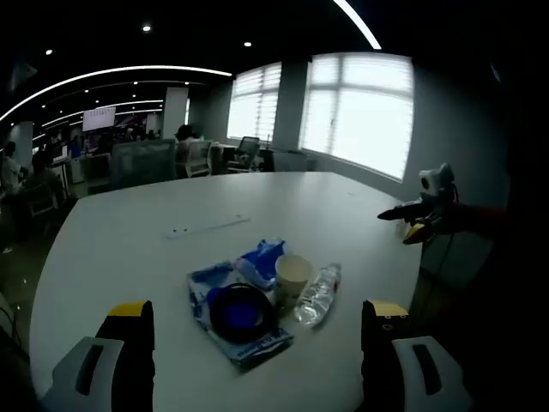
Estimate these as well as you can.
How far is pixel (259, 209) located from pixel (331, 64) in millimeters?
2744
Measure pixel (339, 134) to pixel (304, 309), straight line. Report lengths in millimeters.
2487
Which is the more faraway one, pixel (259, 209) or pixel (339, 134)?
pixel (339, 134)
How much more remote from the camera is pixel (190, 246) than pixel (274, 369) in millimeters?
235
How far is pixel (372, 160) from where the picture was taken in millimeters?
1926
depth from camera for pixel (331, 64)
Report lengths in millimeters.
1906
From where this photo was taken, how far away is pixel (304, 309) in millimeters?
305
